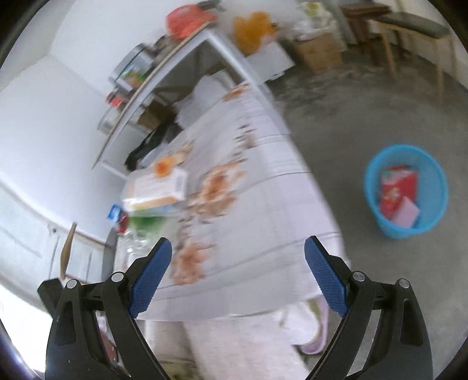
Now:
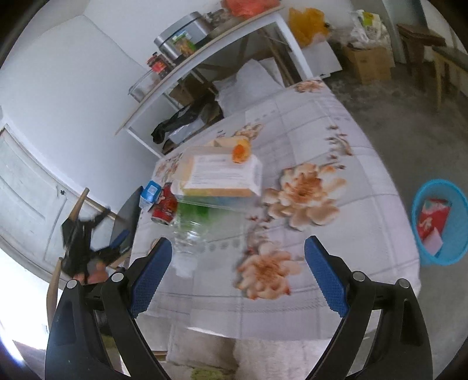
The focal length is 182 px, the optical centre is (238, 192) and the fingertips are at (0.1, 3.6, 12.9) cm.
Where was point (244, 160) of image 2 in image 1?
[168, 174]
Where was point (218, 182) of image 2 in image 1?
[151, 196]
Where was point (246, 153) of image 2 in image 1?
[168, 168]
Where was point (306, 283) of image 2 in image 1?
[214, 266]
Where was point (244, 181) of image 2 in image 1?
[167, 191]
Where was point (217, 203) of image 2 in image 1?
[156, 212]
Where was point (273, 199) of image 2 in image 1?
[194, 201]
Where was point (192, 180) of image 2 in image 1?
[135, 197]
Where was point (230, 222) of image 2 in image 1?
[170, 226]
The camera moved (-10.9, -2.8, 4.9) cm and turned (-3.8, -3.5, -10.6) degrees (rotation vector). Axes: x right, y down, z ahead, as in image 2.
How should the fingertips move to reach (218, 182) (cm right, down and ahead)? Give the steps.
In image 1: (151, 196)
Lens distortion: too large to triangulate
Depth by eye ≈ 26.1 cm
Right of the camera = (x - centre x) * depth / focal length = (218 - 238) * 26.1 / 182 = -2.9 cm
Down from the camera = (y - centre y) * depth / focal length = (182 - 192) * 26.1 / 182 = -1.4 cm
Offset = (right, down, depth) - fingertips = (-2.9, -1.4, 26.1) - (0.1, 3.6, 12.9) = (-3.0, -5.0, 13.2) cm
Between the fingers? no
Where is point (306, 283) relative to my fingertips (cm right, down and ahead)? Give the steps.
In image 1: (214, 266)
Lens distortion: too large to triangulate
Depth by eye ≈ 17.4 cm
Right of the camera ≈ 7.6 cm
Down from the camera ≈ 10.1 cm
Offset = (right, down, depth) - fingertips = (7.6, 10.1, 17.4) - (0.1, 3.6, 12.9) = (7.5, 6.5, 4.5) cm
Between the fingers? no
